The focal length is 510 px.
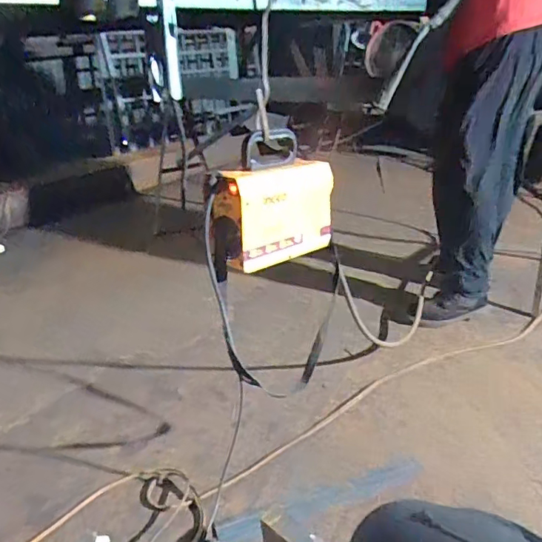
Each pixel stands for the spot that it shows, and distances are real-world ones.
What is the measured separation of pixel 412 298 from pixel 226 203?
120.4 centimetres

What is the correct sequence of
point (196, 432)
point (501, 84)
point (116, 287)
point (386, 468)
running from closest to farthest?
point (386, 468) < point (196, 432) < point (501, 84) < point (116, 287)

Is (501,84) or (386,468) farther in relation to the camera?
(501,84)

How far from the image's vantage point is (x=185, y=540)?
1.057 m

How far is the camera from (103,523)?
3.610ft

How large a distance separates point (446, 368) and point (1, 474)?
122.4 cm

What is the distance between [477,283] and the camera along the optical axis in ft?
5.836

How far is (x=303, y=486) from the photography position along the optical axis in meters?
1.162

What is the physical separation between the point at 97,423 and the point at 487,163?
1559 mm

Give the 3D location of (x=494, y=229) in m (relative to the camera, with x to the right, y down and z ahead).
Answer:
(0.903, -0.166, 2.066)

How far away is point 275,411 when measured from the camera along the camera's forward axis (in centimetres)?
139.1

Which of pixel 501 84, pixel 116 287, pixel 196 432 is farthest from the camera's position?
pixel 116 287

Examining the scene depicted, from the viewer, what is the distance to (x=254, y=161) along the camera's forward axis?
95.4 cm

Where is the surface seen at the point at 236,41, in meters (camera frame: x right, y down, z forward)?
(-0.147, -0.980, 2.184)

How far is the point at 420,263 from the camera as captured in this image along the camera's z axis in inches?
88.23

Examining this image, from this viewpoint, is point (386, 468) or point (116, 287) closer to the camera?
point (386, 468)

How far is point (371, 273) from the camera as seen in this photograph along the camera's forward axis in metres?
2.202

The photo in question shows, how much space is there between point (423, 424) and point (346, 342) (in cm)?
43.2

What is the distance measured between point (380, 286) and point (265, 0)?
55.31 inches

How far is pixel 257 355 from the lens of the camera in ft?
5.328

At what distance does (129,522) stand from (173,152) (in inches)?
81.88

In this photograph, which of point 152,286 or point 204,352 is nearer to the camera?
point 204,352

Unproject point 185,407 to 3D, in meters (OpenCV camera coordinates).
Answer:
(-0.238, 0.381, 1.424)
